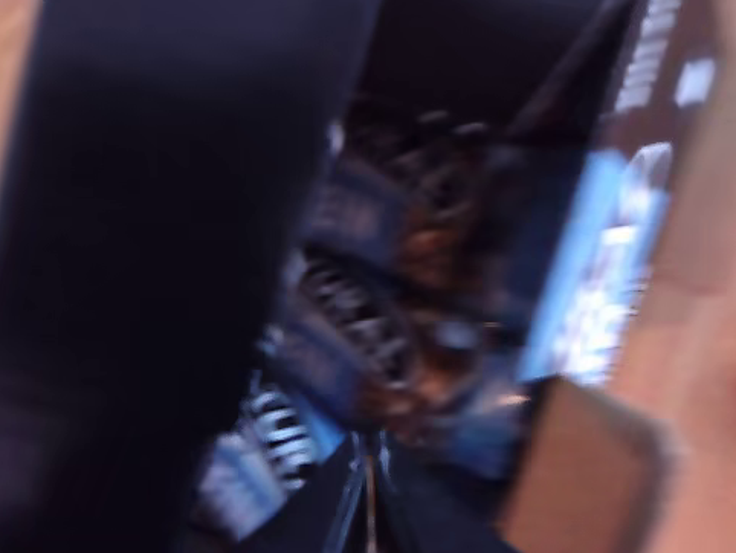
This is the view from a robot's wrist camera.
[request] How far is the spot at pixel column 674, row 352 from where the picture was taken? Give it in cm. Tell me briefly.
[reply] 19.7 cm from the camera.
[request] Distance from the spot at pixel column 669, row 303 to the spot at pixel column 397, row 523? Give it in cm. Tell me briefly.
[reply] approx 13.2 cm
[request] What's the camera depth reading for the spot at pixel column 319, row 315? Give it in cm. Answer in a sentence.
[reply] I'd estimate 18.3 cm.
